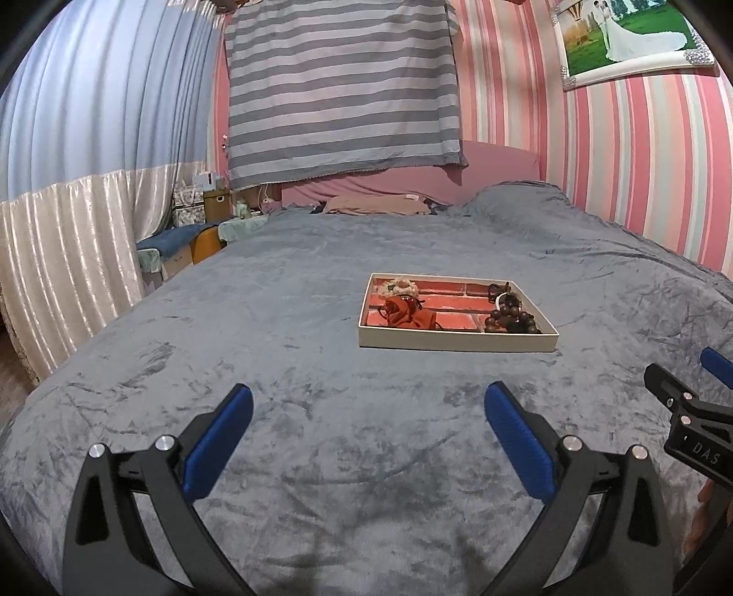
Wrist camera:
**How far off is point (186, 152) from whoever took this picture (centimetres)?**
171.4 centimetres.

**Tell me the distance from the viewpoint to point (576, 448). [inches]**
2.3 inches.

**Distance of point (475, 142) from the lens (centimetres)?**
177.4 centimetres.

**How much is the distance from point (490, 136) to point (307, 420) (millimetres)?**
2321 millimetres.

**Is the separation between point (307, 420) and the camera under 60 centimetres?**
Yes.

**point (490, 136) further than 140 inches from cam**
No.

